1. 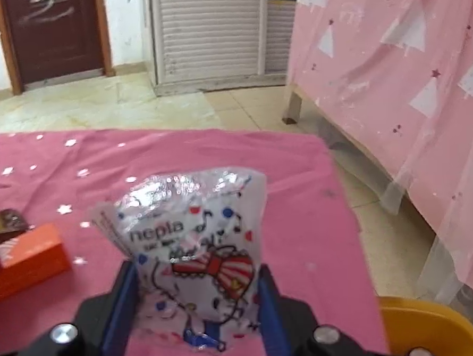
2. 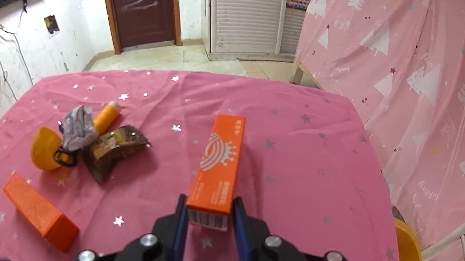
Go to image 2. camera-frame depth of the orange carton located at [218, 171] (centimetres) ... 12.2
